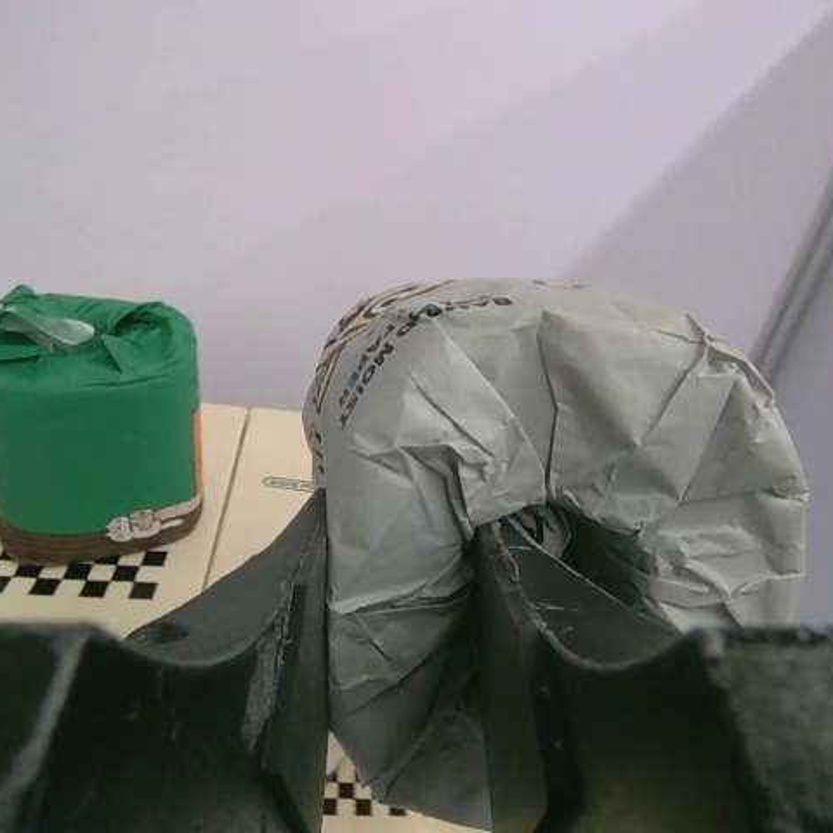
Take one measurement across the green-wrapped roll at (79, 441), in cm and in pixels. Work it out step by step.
Actual span ≈ 14.2 cm
Edge pixels: (71, 298), (86, 558)
Span in the image = √((86 − 71)² + (558 − 298)²) = 260 px
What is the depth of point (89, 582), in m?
0.356
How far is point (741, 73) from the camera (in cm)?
65.7
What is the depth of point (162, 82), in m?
0.485
